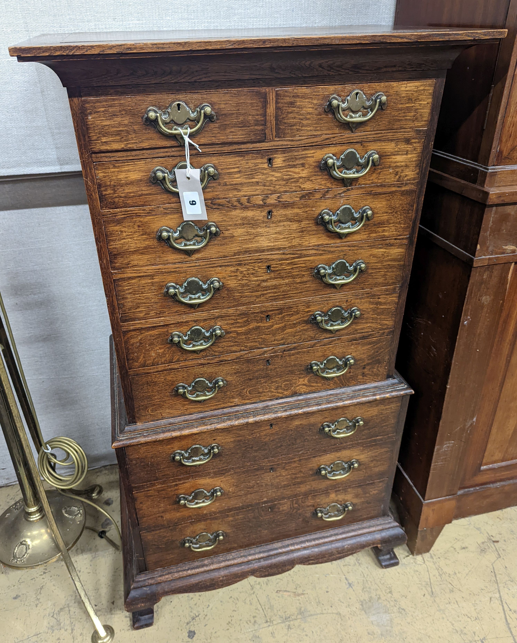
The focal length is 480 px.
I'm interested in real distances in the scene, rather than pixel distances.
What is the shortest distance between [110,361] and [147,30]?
927 mm

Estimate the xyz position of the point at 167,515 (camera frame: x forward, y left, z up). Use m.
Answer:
(1.24, 0.23, -0.50)

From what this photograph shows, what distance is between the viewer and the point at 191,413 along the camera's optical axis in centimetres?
116

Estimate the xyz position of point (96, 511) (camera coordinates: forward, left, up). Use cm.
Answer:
(167, 56, -66)

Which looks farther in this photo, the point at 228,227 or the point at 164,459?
the point at 164,459

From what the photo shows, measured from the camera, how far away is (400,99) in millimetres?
929

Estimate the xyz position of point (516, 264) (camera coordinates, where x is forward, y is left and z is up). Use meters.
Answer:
(1.15, -0.62, 0.14)

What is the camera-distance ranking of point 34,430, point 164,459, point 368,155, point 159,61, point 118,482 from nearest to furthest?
1. point 159,61
2. point 368,155
3. point 164,459
4. point 34,430
5. point 118,482

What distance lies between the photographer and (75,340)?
5.19ft

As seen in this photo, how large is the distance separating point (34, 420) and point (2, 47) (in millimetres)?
997

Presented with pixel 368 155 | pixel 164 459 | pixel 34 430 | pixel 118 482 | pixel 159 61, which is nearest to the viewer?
pixel 159 61

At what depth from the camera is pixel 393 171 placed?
100 centimetres

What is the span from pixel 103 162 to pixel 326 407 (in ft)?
2.51

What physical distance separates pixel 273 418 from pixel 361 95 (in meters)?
0.74

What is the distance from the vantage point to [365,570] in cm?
147

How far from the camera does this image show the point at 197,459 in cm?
119

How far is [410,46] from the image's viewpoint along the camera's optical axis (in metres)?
0.86

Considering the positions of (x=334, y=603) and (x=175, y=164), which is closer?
(x=175, y=164)

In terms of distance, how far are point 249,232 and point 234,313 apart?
188mm

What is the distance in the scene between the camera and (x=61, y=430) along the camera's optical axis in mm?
1730

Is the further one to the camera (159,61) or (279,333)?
(279,333)

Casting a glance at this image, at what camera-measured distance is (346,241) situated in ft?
3.45

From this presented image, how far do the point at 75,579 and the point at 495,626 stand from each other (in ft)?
3.75
